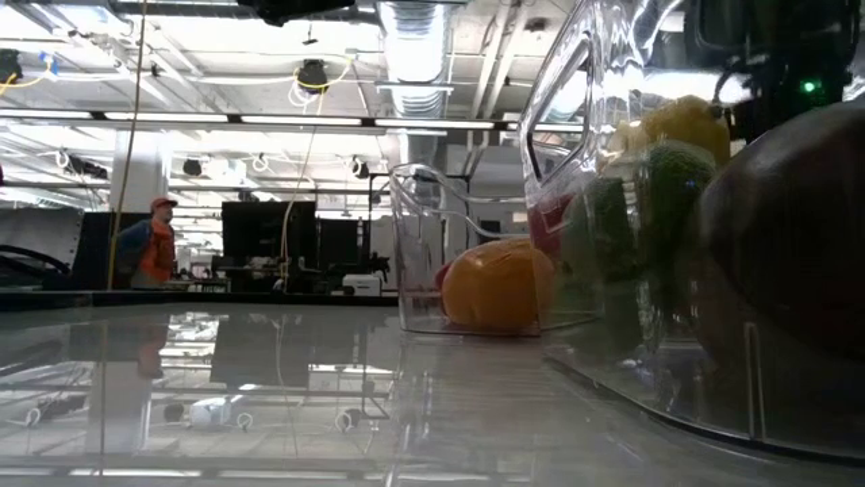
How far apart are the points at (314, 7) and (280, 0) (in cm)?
3.4
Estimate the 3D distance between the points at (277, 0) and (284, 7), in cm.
1.0
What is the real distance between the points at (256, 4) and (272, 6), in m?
0.020
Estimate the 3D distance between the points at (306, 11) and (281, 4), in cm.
2.4
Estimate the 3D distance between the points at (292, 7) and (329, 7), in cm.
3.6
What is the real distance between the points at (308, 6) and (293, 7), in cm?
1.5
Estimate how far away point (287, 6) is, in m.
0.431
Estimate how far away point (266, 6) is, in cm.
43.9
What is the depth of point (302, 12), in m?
0.433
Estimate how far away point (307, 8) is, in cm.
43.2
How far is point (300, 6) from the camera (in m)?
0.431
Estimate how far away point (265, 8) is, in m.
0.439
